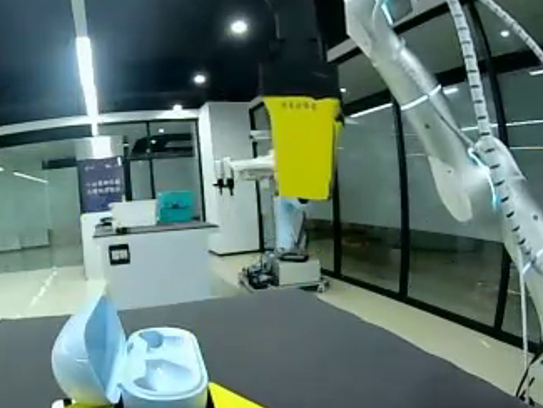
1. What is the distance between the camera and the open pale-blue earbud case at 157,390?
about 8 cm
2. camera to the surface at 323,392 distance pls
about 35 cm
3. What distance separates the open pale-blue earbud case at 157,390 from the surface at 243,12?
about 363 cm
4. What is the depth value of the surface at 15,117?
about 401 cm
